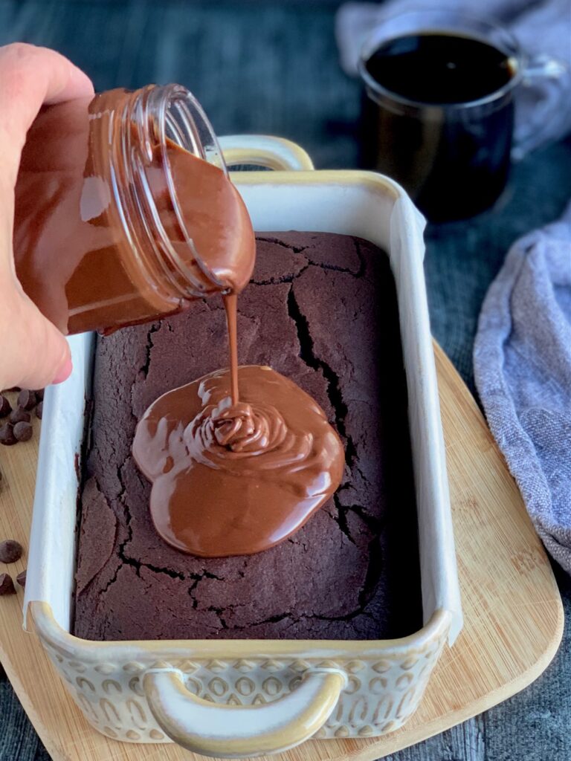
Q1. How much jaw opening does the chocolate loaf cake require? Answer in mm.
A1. About 119 mm across.

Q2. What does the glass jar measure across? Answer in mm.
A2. Best guess: 76 mm.

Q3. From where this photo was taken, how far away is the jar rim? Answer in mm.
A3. Roughly 474 mm from the viewpoint.

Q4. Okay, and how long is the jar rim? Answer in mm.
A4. 70 mm, roughly.

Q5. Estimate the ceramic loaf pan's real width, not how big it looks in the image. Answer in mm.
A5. I'd estimate 138 mm.

